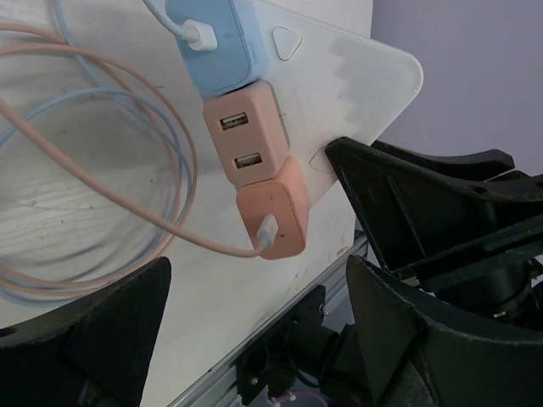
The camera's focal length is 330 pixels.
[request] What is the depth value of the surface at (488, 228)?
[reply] It's roughly 17.3cm from the lens.
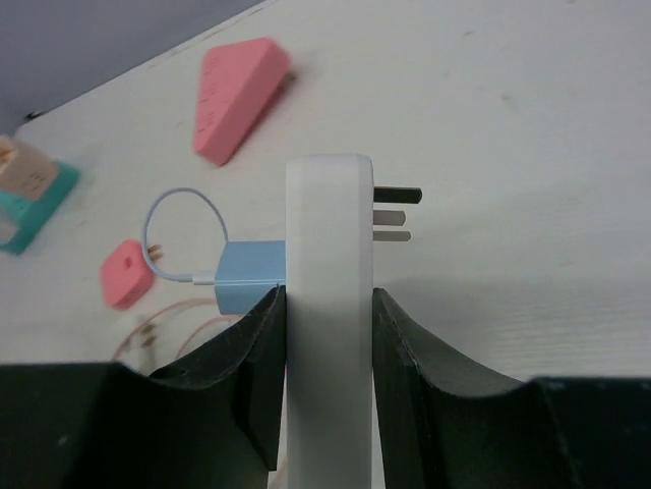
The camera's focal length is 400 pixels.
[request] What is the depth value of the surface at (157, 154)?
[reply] It's roughly 49.1cm from the lens.
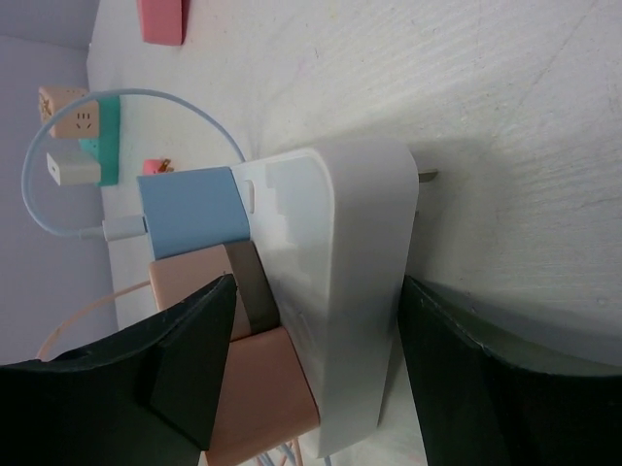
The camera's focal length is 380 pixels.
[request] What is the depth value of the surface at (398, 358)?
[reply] It's roughly 15.6cm from the lens.
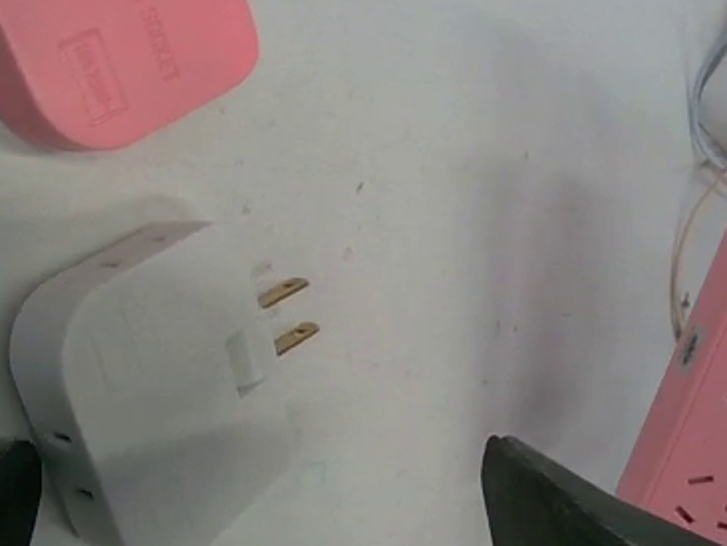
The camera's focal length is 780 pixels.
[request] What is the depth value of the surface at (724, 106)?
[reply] It's roughly 44.5cm from the lens.
